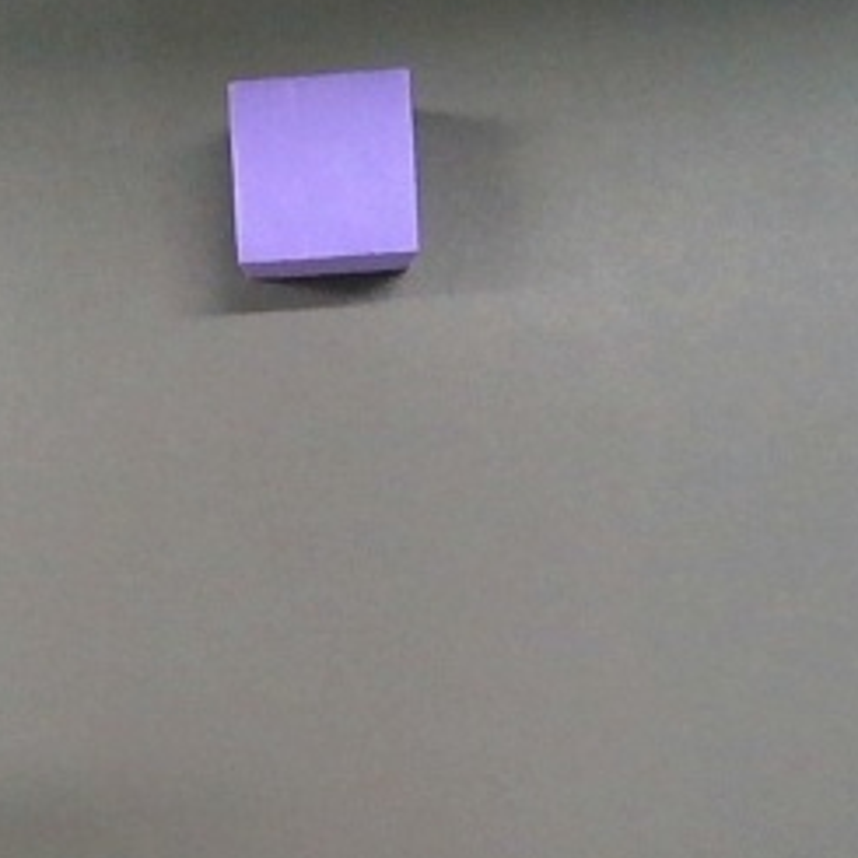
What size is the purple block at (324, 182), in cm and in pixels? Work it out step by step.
Physical size ≈ 6.6 cm
Opposite edges: (318, 74), (330, 273)
Apparent size = √((330 - 318)² + (273 - 74)²) = 199 px
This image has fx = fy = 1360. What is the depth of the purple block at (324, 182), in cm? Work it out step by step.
Depth = focal length · physical size / apparent size = 1360 · 6.6 / 199 = 45.1 cm
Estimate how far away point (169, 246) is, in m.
0.515
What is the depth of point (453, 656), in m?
0.533
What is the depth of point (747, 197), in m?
0.503
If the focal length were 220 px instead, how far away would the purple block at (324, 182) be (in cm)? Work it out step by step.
Depth = focal length · physical size / apparent size = 220 · 6.6 / 199 = 7.3 cm
